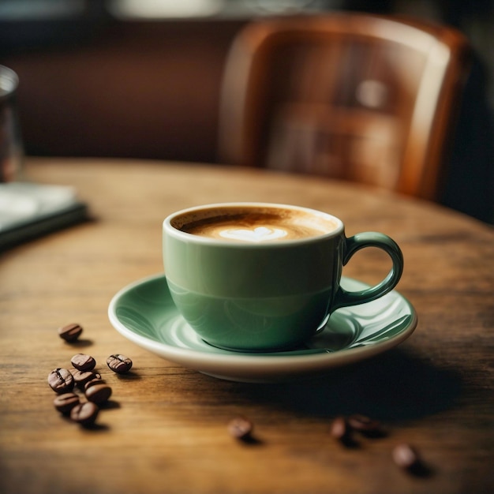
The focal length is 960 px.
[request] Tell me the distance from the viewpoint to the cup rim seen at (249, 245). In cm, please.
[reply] Around 42.9 cm
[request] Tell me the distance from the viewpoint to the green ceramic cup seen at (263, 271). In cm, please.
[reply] Around 43.3 cm
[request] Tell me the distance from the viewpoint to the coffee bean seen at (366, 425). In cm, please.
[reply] Around 39.1 cm
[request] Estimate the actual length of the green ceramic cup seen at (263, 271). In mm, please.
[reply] Around 109 mm
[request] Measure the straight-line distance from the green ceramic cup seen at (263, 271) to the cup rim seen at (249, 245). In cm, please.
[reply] Around 1.4 cm
